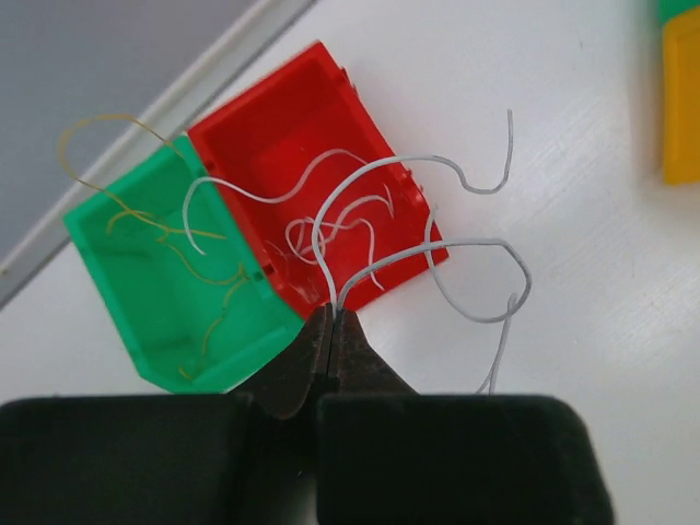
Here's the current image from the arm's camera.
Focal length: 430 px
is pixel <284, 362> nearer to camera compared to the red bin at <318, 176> Yes
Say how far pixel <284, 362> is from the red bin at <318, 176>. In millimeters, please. 298
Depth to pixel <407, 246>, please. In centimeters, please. 35.7
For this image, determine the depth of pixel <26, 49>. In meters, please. 0.301
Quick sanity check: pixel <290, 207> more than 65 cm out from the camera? No
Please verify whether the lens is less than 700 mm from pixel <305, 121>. Yes
